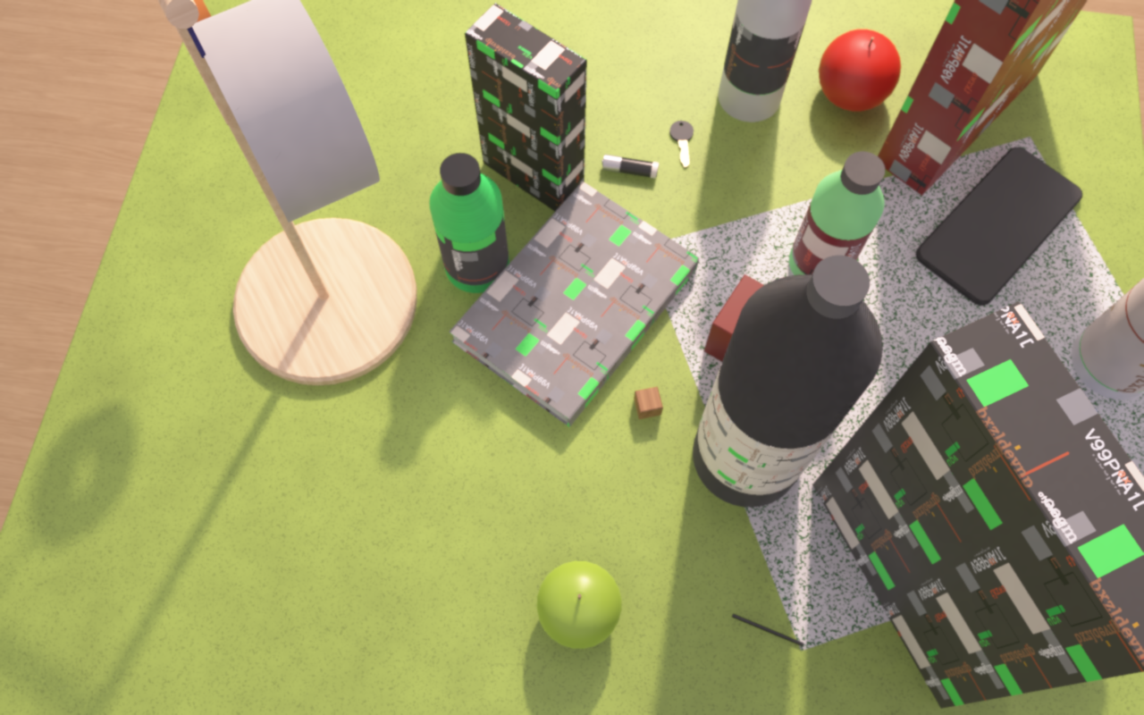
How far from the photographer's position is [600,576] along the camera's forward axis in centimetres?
72.9

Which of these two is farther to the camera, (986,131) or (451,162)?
(986,131)

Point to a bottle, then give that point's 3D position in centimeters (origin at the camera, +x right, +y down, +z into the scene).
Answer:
[469, 224], at (-7.9, -10.2, 77.2)

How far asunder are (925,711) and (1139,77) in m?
1.464

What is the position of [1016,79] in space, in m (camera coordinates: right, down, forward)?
(0.384, -0.240, 0.867)

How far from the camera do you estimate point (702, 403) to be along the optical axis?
834 mm

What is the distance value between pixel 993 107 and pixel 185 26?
70.8 cm

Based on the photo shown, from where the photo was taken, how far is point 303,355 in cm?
83.5

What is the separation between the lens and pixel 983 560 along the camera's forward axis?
0.584 metres

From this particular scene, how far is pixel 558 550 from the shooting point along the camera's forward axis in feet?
2.581

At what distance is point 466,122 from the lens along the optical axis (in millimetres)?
941

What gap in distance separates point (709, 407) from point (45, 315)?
4.173 ft

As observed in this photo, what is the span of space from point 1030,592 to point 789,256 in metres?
0.403

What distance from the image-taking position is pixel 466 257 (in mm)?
813

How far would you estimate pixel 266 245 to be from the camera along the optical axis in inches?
34.45

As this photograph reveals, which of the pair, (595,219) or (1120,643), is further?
(595,219)

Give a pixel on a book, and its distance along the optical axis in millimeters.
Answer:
[575, 302], 846 millimeters

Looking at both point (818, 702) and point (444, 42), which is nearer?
point (818, 702)

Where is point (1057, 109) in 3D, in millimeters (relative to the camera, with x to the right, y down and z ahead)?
(458, -234, 947)
